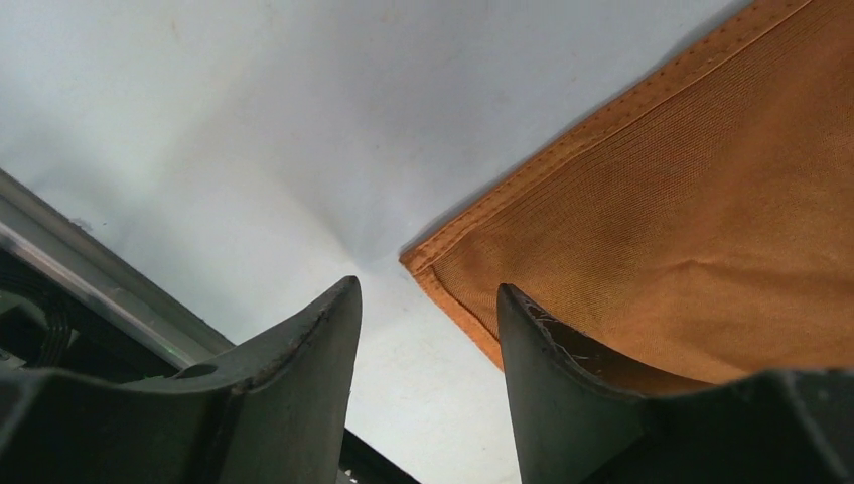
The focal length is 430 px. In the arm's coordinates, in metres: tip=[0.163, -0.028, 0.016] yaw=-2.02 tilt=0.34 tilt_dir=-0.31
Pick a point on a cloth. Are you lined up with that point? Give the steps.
Cloth: pixel (668, 227)
Spot straight below the gripper: (426, 278)
Offset right in the picture: about 0.080 m
Offset up in the picture: about 0.024 m
Picture right, in the arm's axes = (cos(yaw), sin(yaw)) = (cos(-2.02), sin(-2.02)) = (-0.434, -0.901)
Picture up, in the arm's axes = (-sin(yaw), cos(yaw)) = (0.901, -0.434)
Move = offset right * picture right + offset up * picture up = 0.080 * (-0.434, -0.901) + 0.024 * (0.901, -0.434) = (-0.013, -0.082) m
New position = tip + move = (0.163, -0.028) + (-0.013, -0.082) = (0.150, -0.110) m
Length of the move = sqrt((-0.013)^2 + (-0.082)^2) = 0.083 m
Lined up (within 0.02 m)? 0.083 >= 0.02, so no
